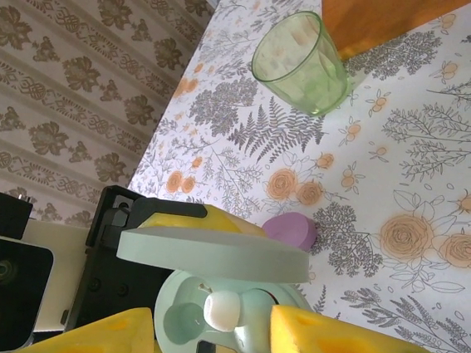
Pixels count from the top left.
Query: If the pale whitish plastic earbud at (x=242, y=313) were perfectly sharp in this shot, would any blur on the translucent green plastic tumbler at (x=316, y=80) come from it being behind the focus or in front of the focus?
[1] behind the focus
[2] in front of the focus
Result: 1
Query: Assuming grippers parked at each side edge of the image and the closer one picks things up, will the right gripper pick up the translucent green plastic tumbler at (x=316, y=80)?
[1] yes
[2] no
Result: 1
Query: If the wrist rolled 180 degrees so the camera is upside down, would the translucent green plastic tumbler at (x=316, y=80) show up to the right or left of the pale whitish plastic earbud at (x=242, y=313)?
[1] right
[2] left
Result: 2
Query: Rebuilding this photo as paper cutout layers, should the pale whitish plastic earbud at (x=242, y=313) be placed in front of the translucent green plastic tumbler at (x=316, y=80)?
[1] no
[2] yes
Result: 2
